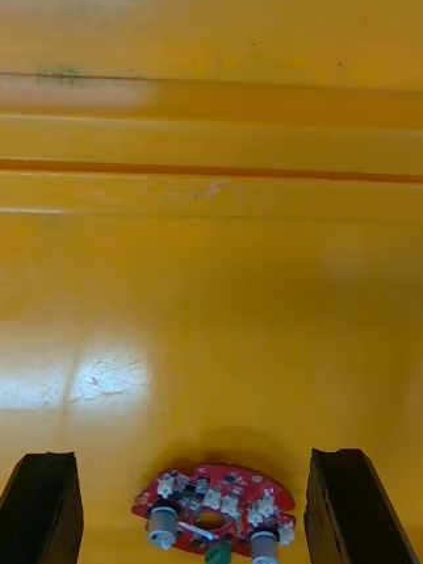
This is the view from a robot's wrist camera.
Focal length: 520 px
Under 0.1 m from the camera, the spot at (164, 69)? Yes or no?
No.

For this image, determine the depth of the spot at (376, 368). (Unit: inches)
The depth is 11.3 in.

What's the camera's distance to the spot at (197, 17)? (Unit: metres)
Roughly 0.200 m from the viewpoint.

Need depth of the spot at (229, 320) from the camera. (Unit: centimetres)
About 26.7 cm.

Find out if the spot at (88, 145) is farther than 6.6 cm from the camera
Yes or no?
Yes.

